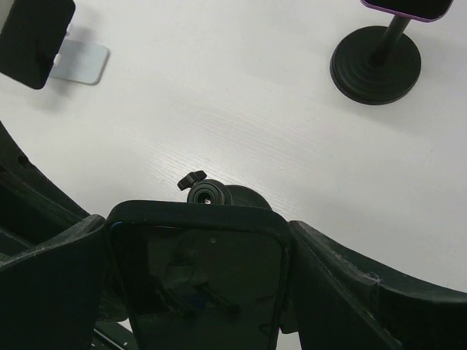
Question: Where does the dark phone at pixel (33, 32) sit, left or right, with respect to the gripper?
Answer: Left

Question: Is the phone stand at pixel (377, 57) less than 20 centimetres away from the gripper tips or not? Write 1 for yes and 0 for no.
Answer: 0

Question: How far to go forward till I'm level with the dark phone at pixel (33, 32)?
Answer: 36.2 centimetres

